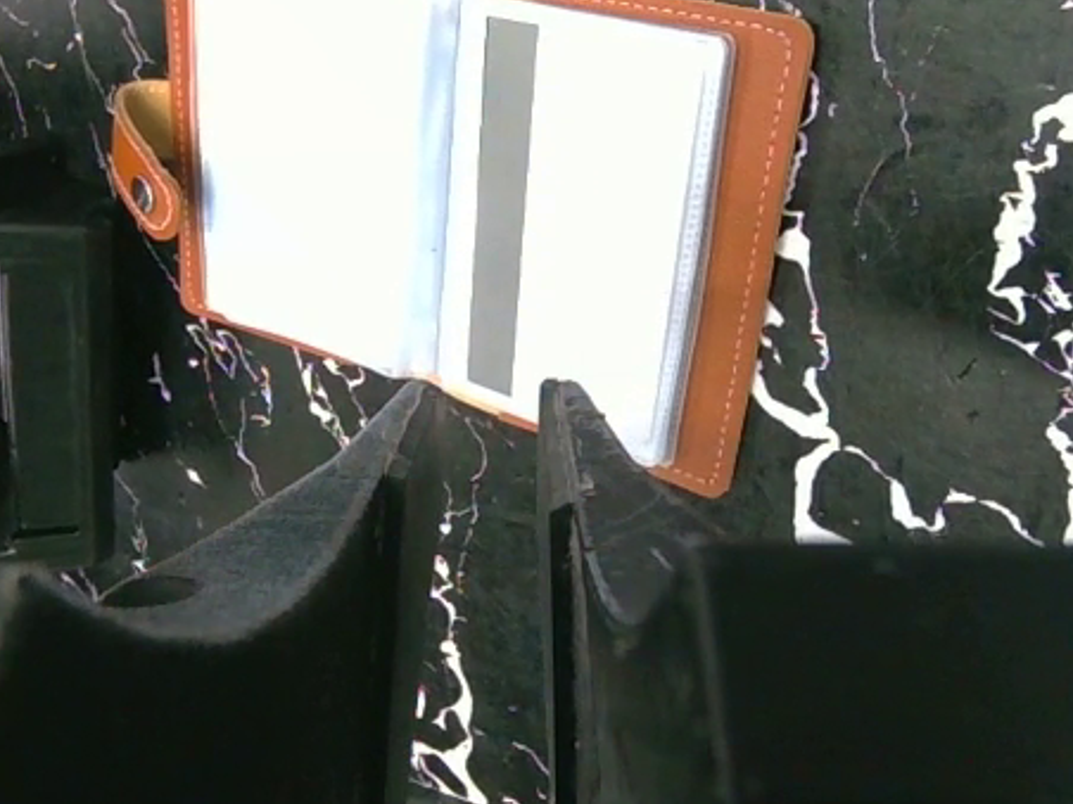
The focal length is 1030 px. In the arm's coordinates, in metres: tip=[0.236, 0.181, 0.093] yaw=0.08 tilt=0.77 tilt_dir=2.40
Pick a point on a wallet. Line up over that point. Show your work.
Wallet: at (456, 152)
Where the gripper would land: (693, 269)
Error right in the image ≈ -0.057 m
Error up in the image ≈ 0.019 m
Image right, in the arm's axes = (cos(yaw), sin(yaw)) = (cos(0.08), sin(0.08)) = (0.997, 0.080)
Image up, in the arm's axes = (-sin(yaw), cos(yaw)) = (-0.080, 0.997)
Move = error right × image right + error up × image up = -0.057 × (0.997, 0.080) + 0.019 × (-0.080, 0.997) = (-0.058, 0.014) m
Goal = tip + move = (0.236, 0.181) + (-0.058, 0.014) = (0.178, 0.195) m
Distance to move = √((-0.058)² + 0.014²) = 0.060 m
Lined up before moving (within 0.02 m)? 0.060 ≥ 0.02, so no
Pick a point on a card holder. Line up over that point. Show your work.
Card holder: at (155, 164)
Where the gripper would land: (693, 269)
Error right in the image ≈ -0.132 m
Error up in the image ≈ 0.011 m
Image right, in the arm's axes = (cos(yaw), sin(yaw)) = (cos(0.08), sin(0.08)) = (0.997, 0.080)
Image up, in the arm's axes = (-sin(yaw), cos(yaw)) = (-0.080, 0.997)
Move = error right × image right + error up × image up = -0.132 × (0.997, 0.080) + 0.011 × (-0.080, 0.997) = (-0.132, 0.000) m
Goal = tip + move = (0.236, 0.181) + (-0.132, 0.000) = (0.104, 0.181) m
Distance to move = √((-0.132)² + 0.000²) = 0.132 m
Lined up before moving (within 0.02 m)? 0.132 ≥ 0.02, so no
